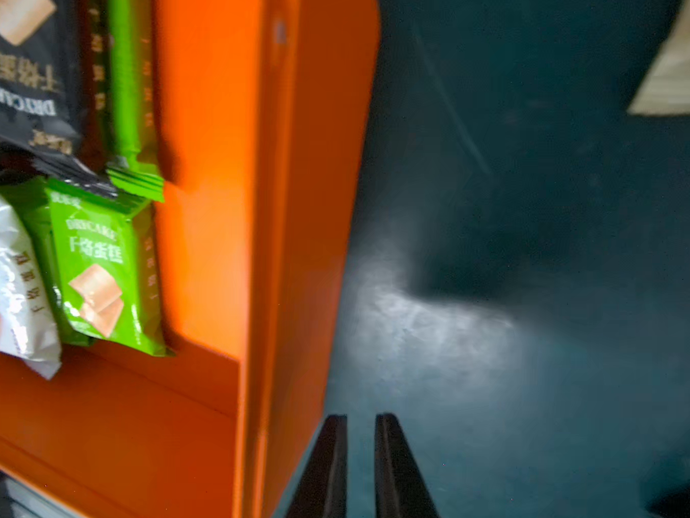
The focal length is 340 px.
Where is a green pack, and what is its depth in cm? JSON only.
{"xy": [103, 230], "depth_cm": 14.0}
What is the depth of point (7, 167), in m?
0.14
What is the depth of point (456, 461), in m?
0.14
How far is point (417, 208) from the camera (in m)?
0.12
